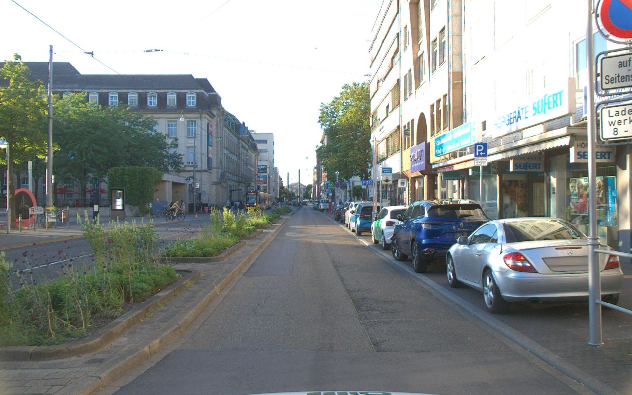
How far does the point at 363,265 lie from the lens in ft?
45.7

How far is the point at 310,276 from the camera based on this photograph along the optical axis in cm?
1162

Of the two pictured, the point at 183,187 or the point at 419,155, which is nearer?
the point at 419,155

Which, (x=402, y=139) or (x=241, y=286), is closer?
(x=241, y=286)

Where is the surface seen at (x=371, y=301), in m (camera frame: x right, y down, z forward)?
(0.83, 1.68, 8.79)

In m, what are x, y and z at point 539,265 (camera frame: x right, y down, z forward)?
(2.80, 0.87, 6.82)

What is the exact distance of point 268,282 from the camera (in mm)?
10578

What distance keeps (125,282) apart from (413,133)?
29548 mm

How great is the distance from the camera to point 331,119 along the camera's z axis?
74.3 meters

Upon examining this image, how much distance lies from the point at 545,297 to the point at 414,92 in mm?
27801

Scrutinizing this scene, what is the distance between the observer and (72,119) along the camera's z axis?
65.5 m

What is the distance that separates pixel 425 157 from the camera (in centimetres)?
3016

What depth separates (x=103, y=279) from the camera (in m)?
7.44

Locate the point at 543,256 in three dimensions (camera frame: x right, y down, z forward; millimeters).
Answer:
(2831, 750, 6758)

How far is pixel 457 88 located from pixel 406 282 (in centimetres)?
1660

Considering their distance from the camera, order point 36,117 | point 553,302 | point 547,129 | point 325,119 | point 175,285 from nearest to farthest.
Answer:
point 553,302 < point 175,285 < point 547,129 < point 36,117 < point 325,119

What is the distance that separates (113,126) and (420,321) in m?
58.0

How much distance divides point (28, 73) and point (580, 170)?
30919 millimetres

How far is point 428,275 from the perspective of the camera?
38.9 feet

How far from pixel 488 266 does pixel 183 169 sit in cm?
7446

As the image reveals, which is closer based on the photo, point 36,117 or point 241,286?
point 241,286

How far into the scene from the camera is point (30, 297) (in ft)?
20.9

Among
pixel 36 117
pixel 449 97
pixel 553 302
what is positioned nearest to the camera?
pixel 553 302
